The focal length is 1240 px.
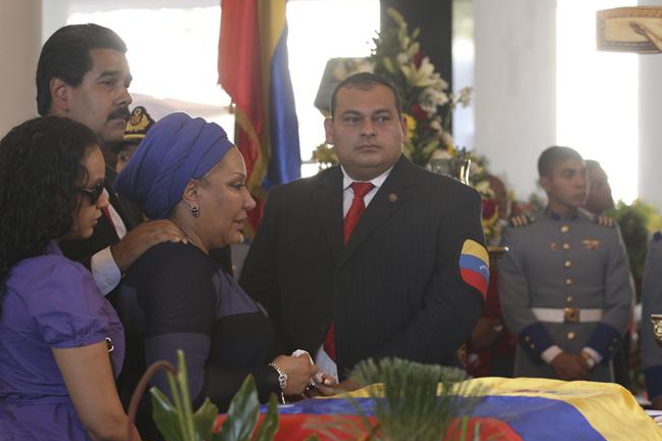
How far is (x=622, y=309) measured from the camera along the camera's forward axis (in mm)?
5066

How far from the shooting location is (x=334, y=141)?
342cm

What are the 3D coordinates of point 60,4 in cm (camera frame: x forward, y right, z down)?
(1471, -320, -256)

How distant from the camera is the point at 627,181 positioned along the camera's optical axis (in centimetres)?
1306

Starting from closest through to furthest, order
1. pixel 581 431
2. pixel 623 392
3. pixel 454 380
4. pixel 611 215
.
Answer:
pixel 454 380
pixel 581 431
pixel 623 392
pixel 611 215

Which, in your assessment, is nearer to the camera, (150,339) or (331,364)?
(150,339)

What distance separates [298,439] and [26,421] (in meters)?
0.68

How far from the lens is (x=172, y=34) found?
49.6ft

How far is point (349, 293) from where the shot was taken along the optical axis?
3.24 m

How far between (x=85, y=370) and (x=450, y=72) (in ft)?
17.2

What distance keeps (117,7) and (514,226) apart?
1073 centimetres

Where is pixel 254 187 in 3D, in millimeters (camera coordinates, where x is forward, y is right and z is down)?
(4693, -288, -126)

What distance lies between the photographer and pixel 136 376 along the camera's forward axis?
2.26 meters

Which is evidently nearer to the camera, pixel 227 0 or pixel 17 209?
pixel 17 209

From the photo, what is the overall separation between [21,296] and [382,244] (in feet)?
4.50

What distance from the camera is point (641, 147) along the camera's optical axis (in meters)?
12.2

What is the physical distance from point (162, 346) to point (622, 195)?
11.4 metres

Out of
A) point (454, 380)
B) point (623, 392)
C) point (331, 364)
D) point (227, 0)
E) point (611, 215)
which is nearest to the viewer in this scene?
point (454, 380)

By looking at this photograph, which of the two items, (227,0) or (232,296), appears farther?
(227,0)

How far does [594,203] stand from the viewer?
6.72 metres

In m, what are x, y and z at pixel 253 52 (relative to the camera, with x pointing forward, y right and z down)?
(4.96, -0.31, -0.67)

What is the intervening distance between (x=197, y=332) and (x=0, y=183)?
419 millimetres

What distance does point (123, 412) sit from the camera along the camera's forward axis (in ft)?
6.65
